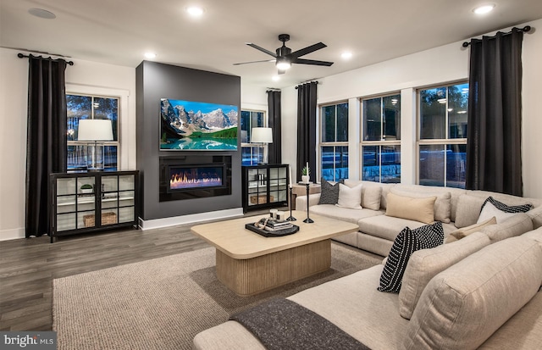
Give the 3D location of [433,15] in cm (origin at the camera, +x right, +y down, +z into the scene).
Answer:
(171, -168, 334)

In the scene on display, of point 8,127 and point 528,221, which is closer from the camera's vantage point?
point 528,221

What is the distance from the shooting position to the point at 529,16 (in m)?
3.35

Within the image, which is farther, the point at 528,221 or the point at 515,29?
the point at 515,29

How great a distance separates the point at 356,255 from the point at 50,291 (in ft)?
10.3

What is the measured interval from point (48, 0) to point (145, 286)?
2.85 m

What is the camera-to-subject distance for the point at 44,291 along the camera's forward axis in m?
2.85

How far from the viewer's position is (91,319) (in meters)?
2.35

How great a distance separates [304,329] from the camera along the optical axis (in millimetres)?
1419

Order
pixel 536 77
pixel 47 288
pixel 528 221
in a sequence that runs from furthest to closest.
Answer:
1. pixel 536 77
2. pixel 47 288
3. pixel 528 221

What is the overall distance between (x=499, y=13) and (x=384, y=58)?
5.55 feet

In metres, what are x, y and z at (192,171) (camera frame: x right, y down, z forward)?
(-1.37, -0.06, 5.54)

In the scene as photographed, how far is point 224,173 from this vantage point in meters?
5.93

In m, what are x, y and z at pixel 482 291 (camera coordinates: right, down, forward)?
(0.72, 0.40, 1.08)

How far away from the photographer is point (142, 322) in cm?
232

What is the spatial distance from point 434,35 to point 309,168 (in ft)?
10.4

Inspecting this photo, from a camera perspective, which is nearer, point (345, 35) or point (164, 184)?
point (345, 35)

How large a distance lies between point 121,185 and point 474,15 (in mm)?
5121

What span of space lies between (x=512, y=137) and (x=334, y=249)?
2.38m

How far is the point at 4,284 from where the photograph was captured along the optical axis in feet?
9.80

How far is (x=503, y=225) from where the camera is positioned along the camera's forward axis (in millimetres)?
1938

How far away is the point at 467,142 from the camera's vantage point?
13.0 feet

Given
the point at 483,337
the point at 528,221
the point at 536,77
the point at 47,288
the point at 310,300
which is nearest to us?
the point at 483,337
